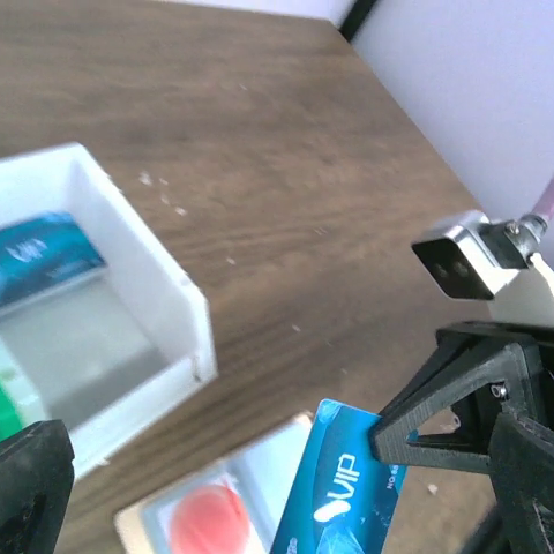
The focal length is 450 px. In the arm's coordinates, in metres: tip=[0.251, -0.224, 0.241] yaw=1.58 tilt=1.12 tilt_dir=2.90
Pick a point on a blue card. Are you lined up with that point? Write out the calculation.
Blue card: at (337, 496)
Spot straight below the gripper: (105, 547)
Error right in the image ≈ 0.081 m
Error up in the image ≈ 0.013 m
Image right, in the arm's axes = (cos(yaw), sin(yaw)) = (cos(1.58), sin(1.58)) = (-0.009, 1.000)
Image up, in the arm's axes = (-sin(yaw), cos(yaw)) = (-1.000, -0.009)
Move = error right × image right + error up × image up = 0.081 × (-0.009, 1.000) + 0.013 × (-1.000, -0.009) = (-0.014, 0.081) m
Target = tip + move = (0.251, -0.224) + (-0.014, 0.081) = (0.237, -0.143) m
Length of the move = √((-0.014)² + 0.081²) = 0.082 m
Lined up (within 0.02 m)? 0.082 ≥ 0.02, so no
